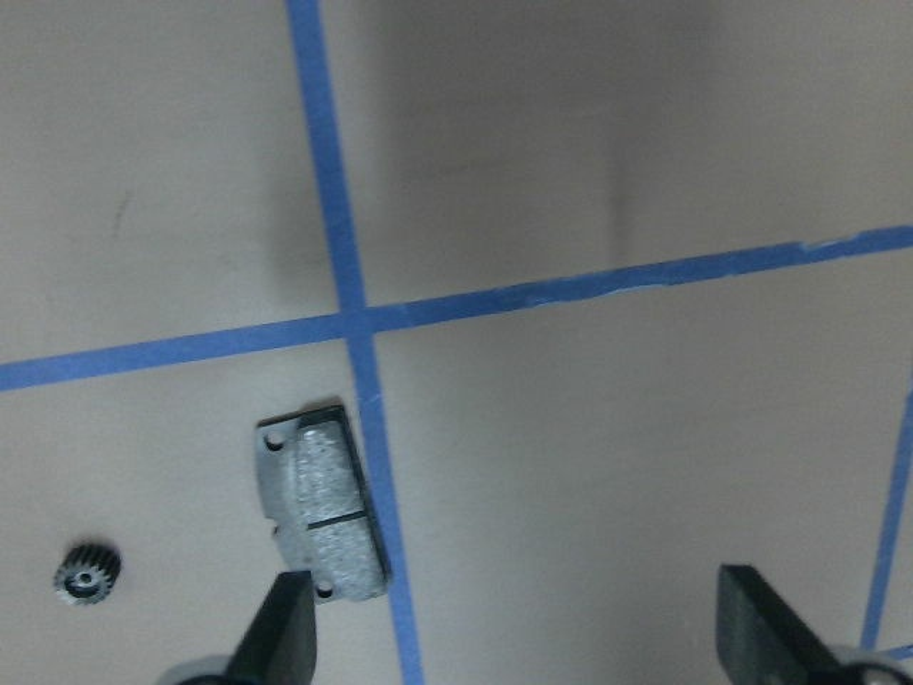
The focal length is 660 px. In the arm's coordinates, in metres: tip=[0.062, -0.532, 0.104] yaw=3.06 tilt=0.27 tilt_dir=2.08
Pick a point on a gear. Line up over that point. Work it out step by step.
Gear: at (87, 574)
Where the gripper would land: (451, 401)
Error right in the picture ~ -0.148 m
Error up in the picture ~ -0.061 m
Picture right, in the arm's axes = (cos(yaw), sin(yaw)) = (cos(3.06), sin(3.06)) = (-0.997, 0.082)
Picture up, in the arm's axes = (-sin(yaw), cos(yaw)) = (-0.082, -0.997)
Move = error right * picture right + error up * picture up = -0.148 * (-0.997, 0.082) + (-0.061) * (-0.082, -0.997) = (0.153, 0.049) m
New position = tip + move = (0.062, -0.532) + (0.153, 0.049) = (0.215, -0.483) m
Distance to move = sqrt(0.153**2 + 0.049**2) = 0.161 m
Lined up before moving (within 0.02 m)? 0.161 >= 0.02, so no
